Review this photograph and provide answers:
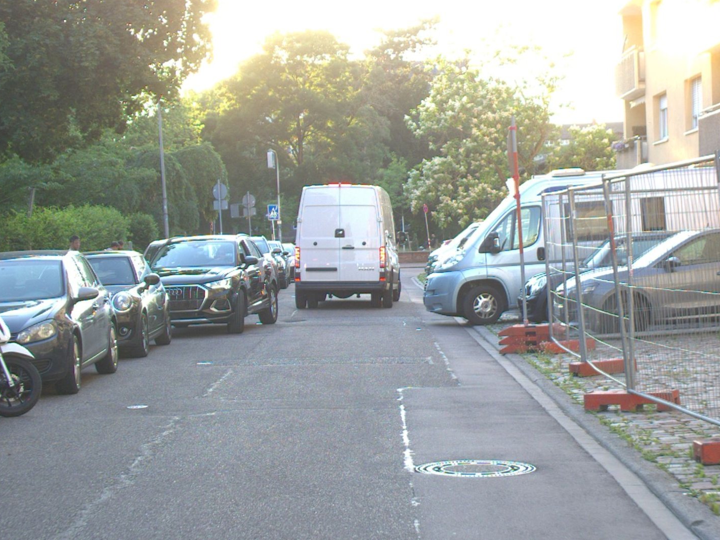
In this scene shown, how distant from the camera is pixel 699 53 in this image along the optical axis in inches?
1810

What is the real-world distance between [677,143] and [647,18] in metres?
8.34

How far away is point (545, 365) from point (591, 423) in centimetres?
585

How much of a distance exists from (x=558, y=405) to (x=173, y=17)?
74.1 ft

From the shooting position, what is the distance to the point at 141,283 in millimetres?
23755

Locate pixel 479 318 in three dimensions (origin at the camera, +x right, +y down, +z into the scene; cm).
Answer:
(201, 81, 2911)

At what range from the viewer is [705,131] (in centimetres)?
4624

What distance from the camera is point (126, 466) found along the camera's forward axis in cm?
1203

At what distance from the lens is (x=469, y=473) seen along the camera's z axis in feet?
37.7

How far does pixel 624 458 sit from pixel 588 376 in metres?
5.87

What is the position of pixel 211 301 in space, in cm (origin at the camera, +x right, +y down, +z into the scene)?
(-232, 49, 2704)

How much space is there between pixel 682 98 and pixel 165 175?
21.6m

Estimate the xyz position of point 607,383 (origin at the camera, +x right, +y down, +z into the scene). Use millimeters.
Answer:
(2534, 1159, 17715)

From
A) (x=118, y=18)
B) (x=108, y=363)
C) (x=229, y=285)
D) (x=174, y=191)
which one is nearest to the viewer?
(x=108, y=363)

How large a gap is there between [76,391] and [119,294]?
276 cm

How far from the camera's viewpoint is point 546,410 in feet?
51.2

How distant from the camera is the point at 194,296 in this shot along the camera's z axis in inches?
1071

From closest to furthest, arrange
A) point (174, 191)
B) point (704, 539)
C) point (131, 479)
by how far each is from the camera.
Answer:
point (704, 539), point (131, 479), point (174, 191)

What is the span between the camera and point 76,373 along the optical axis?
57.3 ft

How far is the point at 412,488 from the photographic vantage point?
1066 cm

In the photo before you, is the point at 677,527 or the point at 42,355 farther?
the point at 42,355
